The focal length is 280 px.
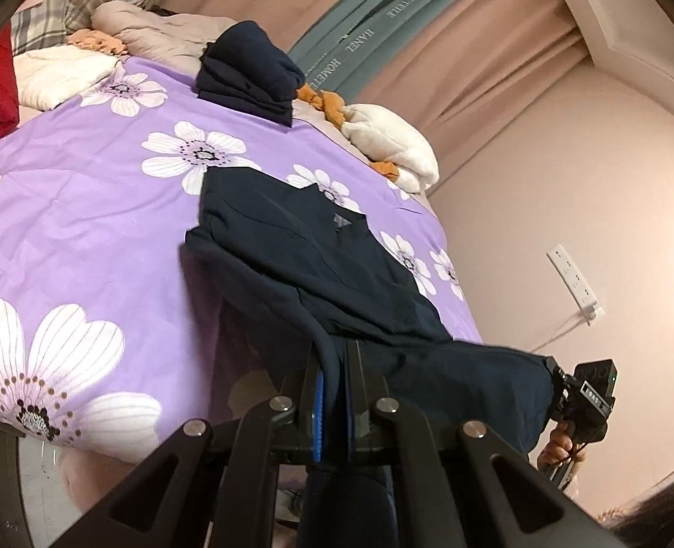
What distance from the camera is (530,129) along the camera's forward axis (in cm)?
131.6

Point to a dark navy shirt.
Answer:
[320,264]

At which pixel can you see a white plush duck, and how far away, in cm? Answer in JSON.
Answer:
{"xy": [393, 145], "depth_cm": 97.1}

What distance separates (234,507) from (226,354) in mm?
252

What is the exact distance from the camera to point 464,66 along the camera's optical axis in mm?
1182

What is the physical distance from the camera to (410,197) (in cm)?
106.1

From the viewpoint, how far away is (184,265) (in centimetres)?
29.7

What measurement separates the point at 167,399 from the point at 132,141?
0.410 metres

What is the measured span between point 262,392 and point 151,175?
0.345m

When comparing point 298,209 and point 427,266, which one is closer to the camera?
point 298,209

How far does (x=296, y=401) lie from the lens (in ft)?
0.269

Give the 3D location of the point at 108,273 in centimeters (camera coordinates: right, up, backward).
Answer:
(-23.6, 0.1, -21.9)

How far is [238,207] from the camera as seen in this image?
0.385 meters

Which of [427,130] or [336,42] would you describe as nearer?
[336,42]

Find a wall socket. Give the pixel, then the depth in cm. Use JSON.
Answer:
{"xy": [575, 277], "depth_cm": 91.7}

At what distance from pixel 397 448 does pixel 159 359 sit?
240 millimetres

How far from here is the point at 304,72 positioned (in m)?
1.222

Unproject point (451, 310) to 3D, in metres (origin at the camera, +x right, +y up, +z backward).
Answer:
(0.349, -0.110, -0.801)

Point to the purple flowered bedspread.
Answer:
(87,200)

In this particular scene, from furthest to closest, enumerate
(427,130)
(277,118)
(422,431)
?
(427,130)
(277,118)
(422,431)

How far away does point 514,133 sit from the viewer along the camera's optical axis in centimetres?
141.9
